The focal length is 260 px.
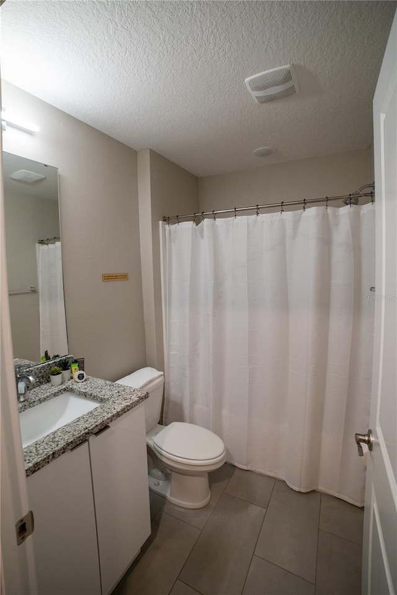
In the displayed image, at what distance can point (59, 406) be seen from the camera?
133 cm

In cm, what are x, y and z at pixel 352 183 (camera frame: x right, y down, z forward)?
(127, -94, 212)

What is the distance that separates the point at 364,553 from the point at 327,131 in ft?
7.56

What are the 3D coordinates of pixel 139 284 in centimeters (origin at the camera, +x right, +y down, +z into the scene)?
(-48, -10, 210)

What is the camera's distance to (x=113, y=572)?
3.84ft

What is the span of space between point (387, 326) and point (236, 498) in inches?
64.0

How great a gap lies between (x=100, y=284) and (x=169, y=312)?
623mm

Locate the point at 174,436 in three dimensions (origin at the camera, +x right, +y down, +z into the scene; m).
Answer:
(-0.16, 0.92, 1.71)

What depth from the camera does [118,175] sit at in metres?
1.89

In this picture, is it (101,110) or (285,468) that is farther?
(285,468)

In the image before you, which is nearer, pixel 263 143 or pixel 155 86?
pixel 155 86

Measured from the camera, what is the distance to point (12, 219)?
1290mm

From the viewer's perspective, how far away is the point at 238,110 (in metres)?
1.54

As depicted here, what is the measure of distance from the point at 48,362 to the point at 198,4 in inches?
68.8

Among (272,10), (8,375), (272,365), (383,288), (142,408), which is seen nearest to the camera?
(8,375)

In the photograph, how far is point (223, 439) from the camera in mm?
2055

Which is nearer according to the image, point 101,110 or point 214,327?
point 101,110

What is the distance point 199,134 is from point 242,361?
165cm

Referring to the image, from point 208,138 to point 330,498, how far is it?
262cm

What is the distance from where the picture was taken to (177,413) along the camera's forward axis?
2229 millimetres

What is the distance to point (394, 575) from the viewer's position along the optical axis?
59cm

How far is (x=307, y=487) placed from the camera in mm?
1751

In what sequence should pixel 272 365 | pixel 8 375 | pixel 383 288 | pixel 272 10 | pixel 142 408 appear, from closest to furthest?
1. pixel 8 375
2. pixel 383 288
3. pixel 272 10
4. pixel 142 408
5. pixel 272 365
